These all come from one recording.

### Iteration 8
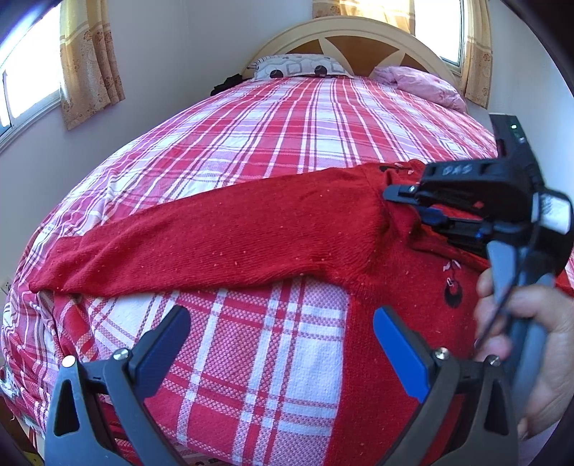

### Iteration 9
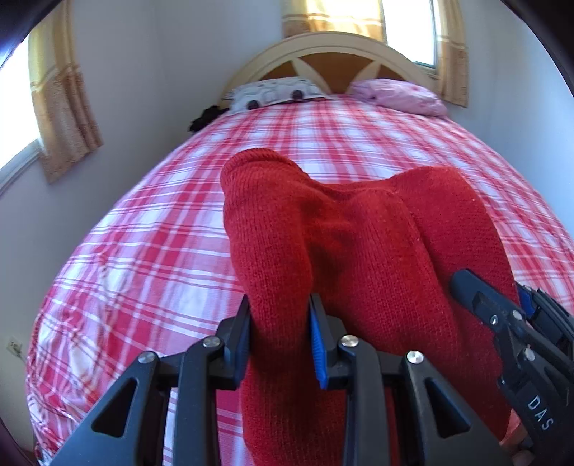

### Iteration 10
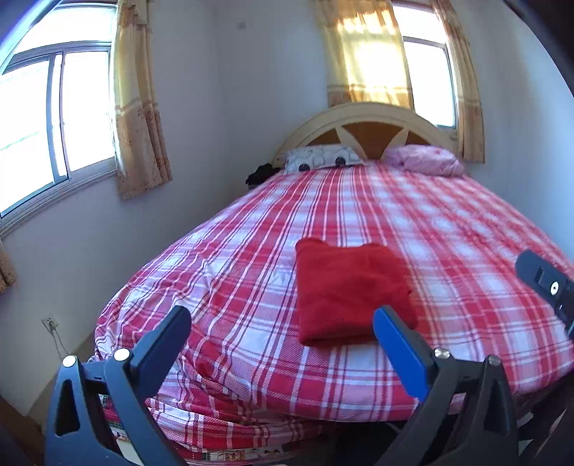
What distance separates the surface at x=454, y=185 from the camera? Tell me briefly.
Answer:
Maybe 96.2 cm.
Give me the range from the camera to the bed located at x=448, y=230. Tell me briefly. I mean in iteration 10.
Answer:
Close to 54.5 cm.
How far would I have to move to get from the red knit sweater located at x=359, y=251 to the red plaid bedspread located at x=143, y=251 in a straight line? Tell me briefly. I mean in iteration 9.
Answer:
About 33.7 cm, straight-line.
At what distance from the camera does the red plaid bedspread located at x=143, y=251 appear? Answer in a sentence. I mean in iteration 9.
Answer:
I'd estimate 31.8 cm.
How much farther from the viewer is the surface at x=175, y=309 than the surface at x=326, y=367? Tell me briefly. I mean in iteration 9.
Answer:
Just about 17.4 cm.
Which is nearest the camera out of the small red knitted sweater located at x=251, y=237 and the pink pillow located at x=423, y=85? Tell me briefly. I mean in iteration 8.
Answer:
the small red knitted sweater
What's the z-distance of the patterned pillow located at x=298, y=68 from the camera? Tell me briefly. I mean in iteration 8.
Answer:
97.7 cm.
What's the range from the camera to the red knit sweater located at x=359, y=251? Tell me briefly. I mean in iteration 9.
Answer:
Approximately 12.0 cm.
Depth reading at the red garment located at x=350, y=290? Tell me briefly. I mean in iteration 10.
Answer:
32.4 cm or so.
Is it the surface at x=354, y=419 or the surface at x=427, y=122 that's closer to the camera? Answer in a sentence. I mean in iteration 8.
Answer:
That's the surface at x=354, y=419.
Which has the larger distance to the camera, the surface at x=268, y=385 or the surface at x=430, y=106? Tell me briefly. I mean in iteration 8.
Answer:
Looks like the surface at x=430, y=106.
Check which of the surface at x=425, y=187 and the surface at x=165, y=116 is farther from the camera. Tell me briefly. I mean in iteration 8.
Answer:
The surface at x=165, y=116.
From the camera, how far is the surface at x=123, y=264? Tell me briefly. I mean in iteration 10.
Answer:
Maybe 111.9 cm.
